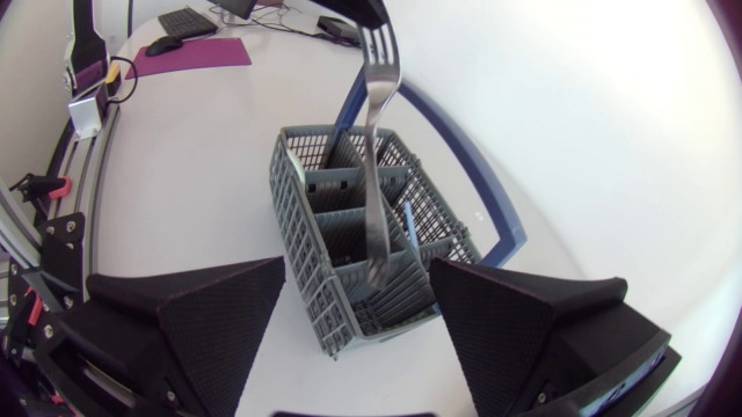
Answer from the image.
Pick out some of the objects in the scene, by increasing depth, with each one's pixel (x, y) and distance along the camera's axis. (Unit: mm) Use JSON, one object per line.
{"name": "gray plastic cutlery basket", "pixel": [317, 175], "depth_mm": 253}
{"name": "black computer mouse", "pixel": [165, 44], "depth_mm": 495}
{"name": "purple mouse pad", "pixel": [202, 53], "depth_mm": 559}
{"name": "black keyboard", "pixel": [184, 23], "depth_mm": 653}

